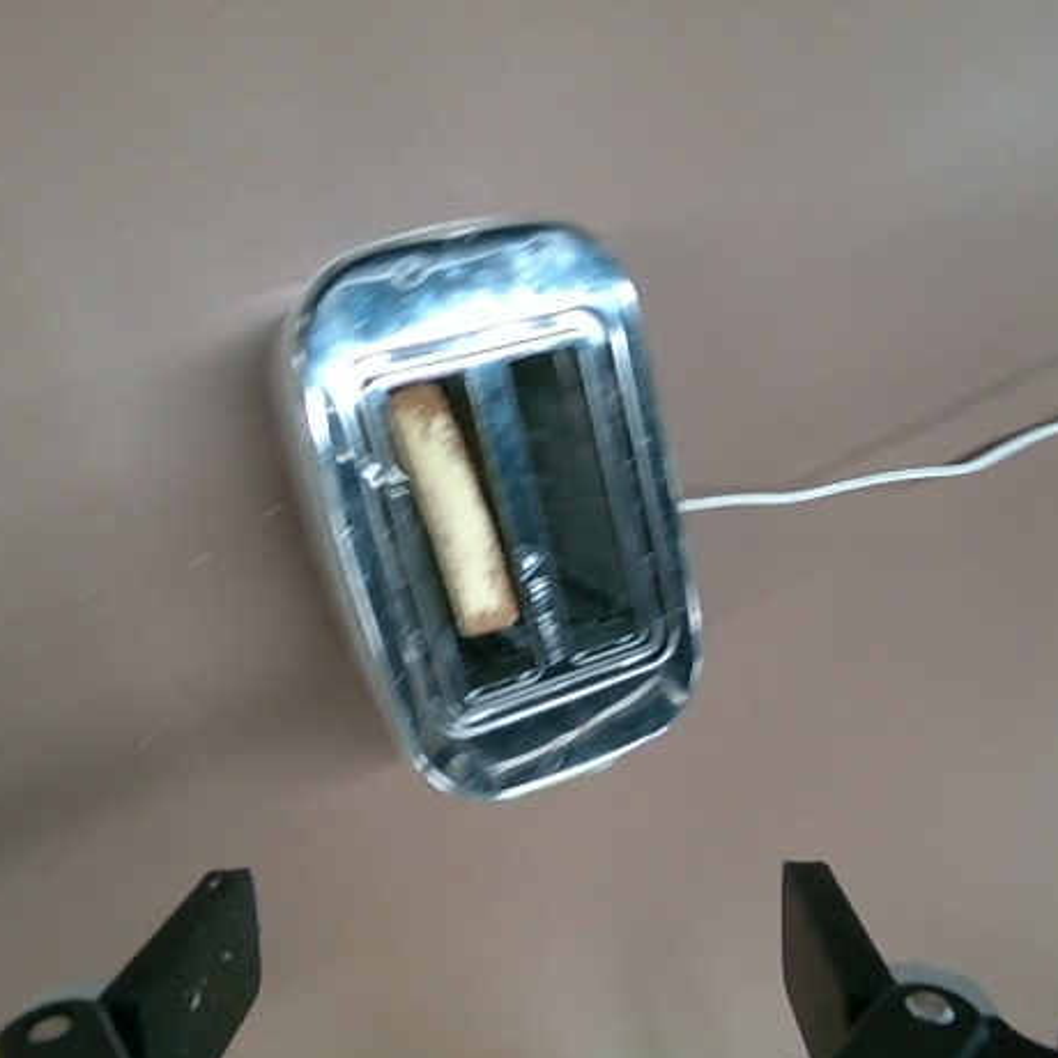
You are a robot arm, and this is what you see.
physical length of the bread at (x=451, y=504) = 4 inches
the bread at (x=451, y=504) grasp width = 1 inch
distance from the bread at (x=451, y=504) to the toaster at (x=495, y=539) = 1 inch
